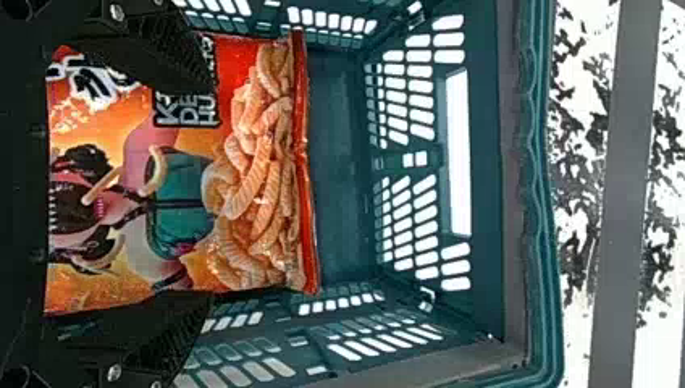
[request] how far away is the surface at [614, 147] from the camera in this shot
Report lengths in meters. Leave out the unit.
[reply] 1.611
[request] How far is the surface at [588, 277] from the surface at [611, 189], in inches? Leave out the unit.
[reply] 16.5
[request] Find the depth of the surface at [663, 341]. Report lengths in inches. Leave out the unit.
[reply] 69.6
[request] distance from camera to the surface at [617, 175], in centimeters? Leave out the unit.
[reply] 161.9
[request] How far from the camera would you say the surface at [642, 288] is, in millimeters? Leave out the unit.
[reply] 1698
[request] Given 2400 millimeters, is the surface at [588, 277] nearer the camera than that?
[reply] Yes
